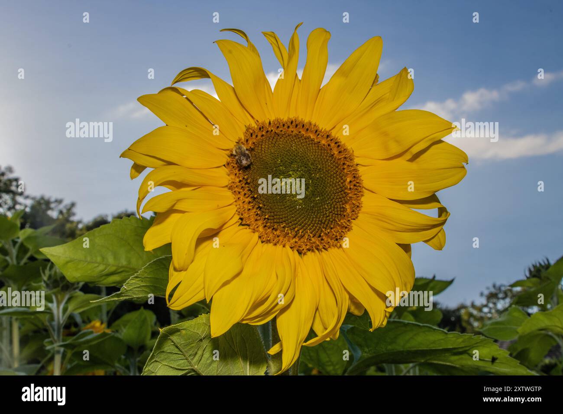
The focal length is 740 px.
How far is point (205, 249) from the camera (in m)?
0.44
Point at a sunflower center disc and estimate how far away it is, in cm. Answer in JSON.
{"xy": [296, 185], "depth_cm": 49.2}
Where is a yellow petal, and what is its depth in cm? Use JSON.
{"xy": [297, 317], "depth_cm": 43.1}
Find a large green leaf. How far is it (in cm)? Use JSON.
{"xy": [429, 350], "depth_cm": 48.2}
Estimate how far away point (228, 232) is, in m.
0.46
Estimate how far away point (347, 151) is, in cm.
48.5
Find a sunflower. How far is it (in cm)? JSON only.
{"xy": [287, 227], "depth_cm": 47.7}
